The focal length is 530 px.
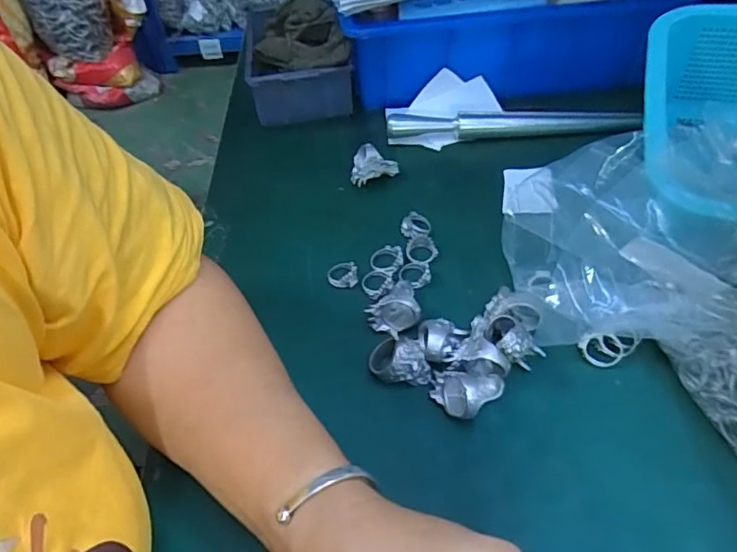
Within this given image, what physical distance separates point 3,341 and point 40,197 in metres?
0.05

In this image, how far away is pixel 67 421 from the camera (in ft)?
0.59

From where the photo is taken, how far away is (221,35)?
2.28 meters

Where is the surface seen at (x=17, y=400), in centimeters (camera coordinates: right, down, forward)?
(-10.8, 3.8, 15.8)

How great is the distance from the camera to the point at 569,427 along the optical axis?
0.30m

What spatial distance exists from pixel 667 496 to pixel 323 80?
39.0cm

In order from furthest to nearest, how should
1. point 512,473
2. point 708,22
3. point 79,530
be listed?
point 708,22 > point 512,473 > point 79,530

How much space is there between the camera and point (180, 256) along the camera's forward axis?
0.26 m

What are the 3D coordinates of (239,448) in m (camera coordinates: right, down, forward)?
(-0.056, 0.074, 0.226)

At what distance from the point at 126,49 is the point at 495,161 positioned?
7.348 ft

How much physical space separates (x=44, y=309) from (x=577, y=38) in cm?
45.6

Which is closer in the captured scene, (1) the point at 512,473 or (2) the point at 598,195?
(1) the point at 512,473

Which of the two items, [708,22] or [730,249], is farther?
[708,22]

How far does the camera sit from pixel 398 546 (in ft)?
0.60

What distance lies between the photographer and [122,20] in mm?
2147

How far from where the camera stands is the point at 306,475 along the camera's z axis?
0.21m

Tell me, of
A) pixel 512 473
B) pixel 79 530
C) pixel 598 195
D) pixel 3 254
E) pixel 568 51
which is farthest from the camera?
pixel 568 51

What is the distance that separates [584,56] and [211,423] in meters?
0.45

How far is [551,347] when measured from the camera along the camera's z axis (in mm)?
324

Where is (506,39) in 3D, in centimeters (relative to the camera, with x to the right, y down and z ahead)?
(11.6, -19.9, 45.4)

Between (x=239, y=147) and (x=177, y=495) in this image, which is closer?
(x=177, y=495)

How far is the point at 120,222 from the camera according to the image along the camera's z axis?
0.22 m

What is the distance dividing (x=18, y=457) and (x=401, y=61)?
42.0 cm
